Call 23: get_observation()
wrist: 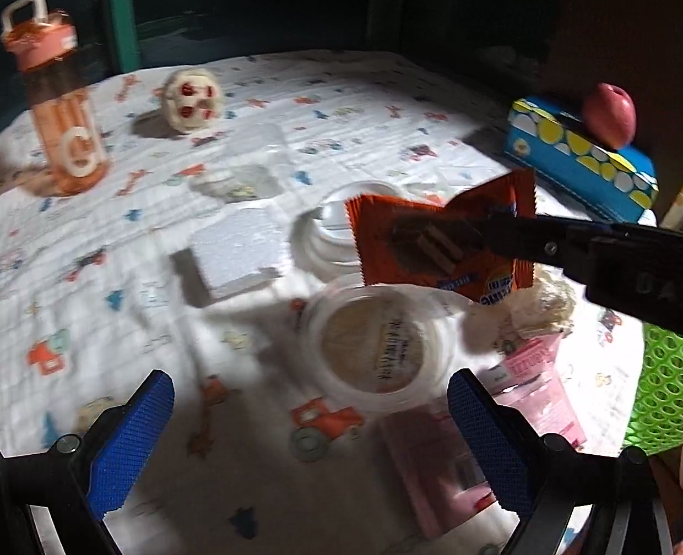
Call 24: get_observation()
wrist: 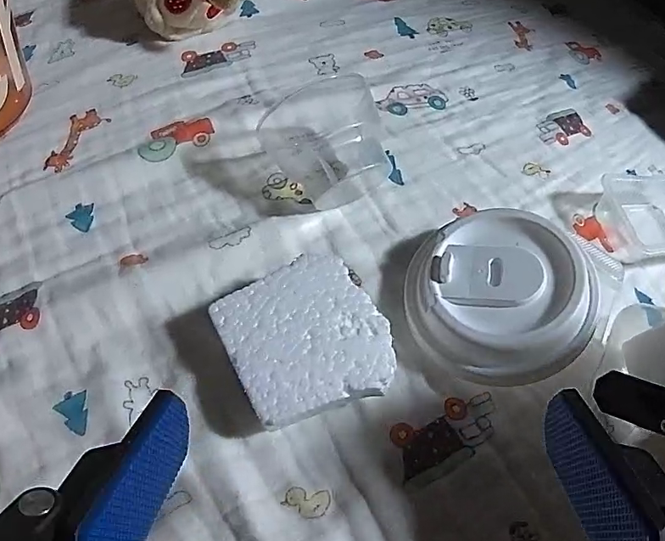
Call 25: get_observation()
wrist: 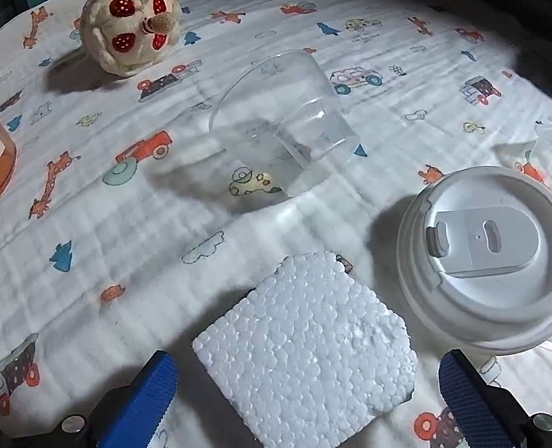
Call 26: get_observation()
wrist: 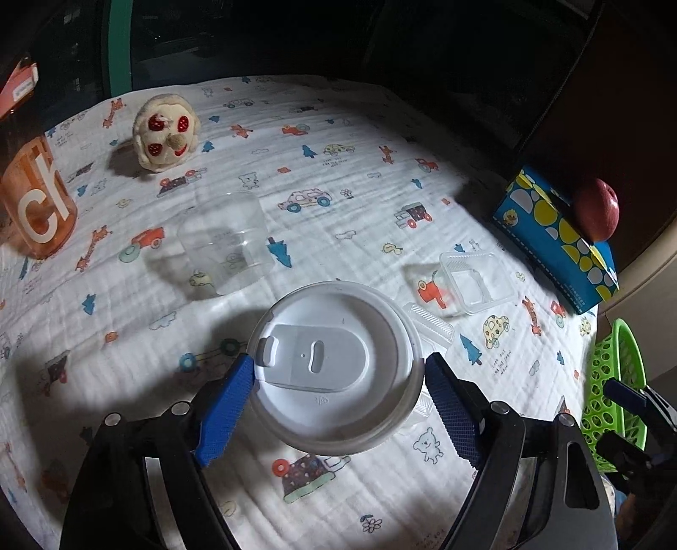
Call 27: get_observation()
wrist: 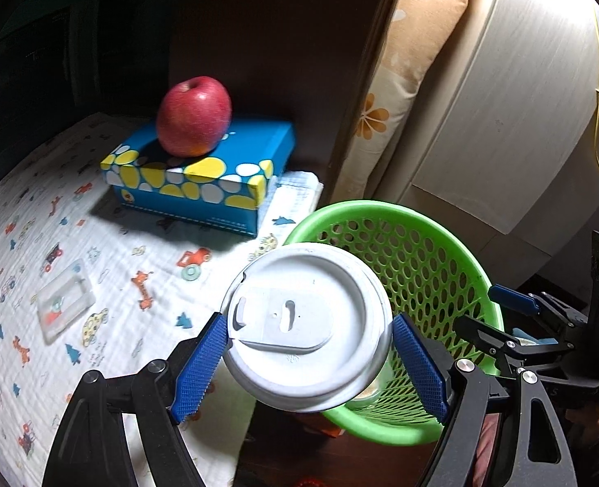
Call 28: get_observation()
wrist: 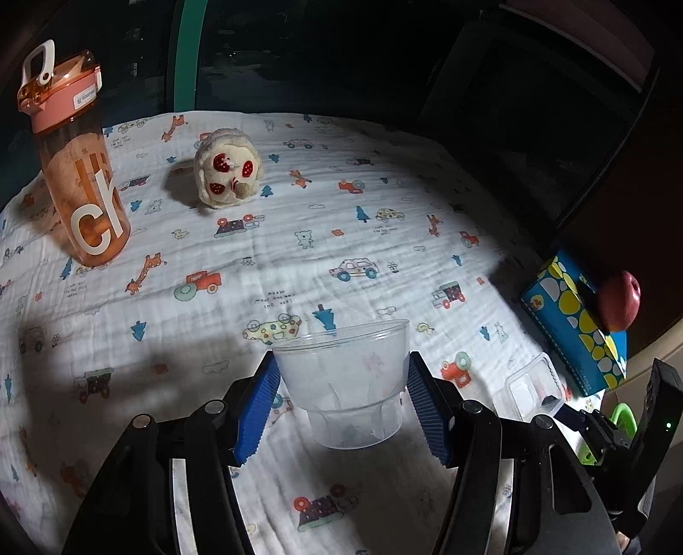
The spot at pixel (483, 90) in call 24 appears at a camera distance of 35.9cm.
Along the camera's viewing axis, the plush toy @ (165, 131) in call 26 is 17.9cm out.
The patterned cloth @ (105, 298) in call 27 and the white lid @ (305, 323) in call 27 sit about 24.8cm from each other.
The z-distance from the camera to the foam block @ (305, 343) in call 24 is 20.3cm.
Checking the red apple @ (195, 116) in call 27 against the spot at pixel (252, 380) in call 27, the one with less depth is the spot at pixel (252, 380) in call 27.
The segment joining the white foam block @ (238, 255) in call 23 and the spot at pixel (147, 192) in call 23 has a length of 16.3cm.
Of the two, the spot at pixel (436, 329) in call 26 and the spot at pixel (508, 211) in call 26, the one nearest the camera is the spot at pixel (436, 329) in call 26.
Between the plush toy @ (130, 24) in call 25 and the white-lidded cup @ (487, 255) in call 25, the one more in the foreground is the white-lidded cup.
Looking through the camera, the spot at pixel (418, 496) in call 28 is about 16.0cm away.
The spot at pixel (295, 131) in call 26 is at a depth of 31.6cm.
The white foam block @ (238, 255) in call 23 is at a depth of 22.2cm.
